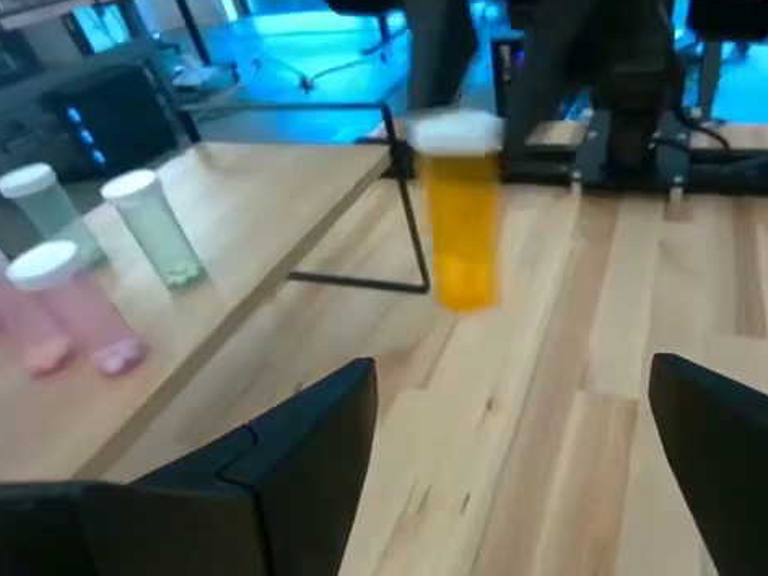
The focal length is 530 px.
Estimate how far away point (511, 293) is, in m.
0.482
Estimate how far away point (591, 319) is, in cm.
44.2
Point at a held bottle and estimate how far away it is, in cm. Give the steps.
Position in the image: (462, 218)
Opposite edges: (455, 109), (455, 311)
Apparent span = 311 - 109 = 202 px
Real span ≈ 6.4 cm
Depth = focal length · real span / apparent span = 530 · 6.4 / 202 = 16.8 cm
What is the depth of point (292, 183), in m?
0.382
